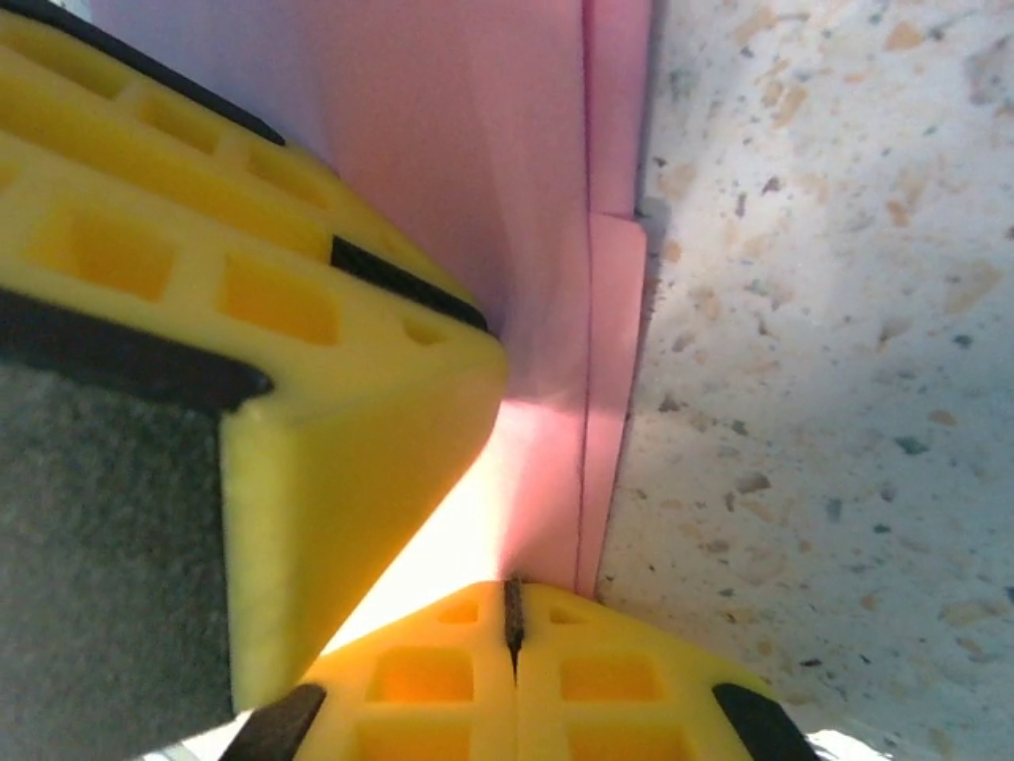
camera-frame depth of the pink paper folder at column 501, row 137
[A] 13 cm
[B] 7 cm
B
